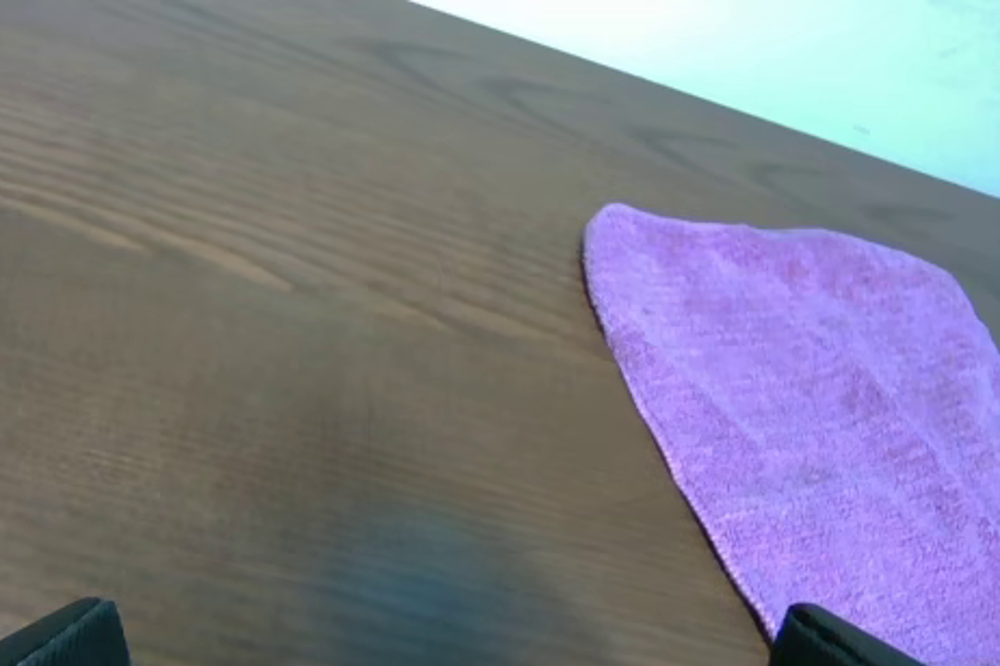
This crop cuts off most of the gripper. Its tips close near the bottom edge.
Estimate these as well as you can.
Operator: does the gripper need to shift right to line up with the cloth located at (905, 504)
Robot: yes
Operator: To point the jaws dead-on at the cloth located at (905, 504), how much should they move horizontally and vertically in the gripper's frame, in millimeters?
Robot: right 222 mm, down 124 mm
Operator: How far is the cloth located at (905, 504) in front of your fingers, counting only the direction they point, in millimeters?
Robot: 206 mm
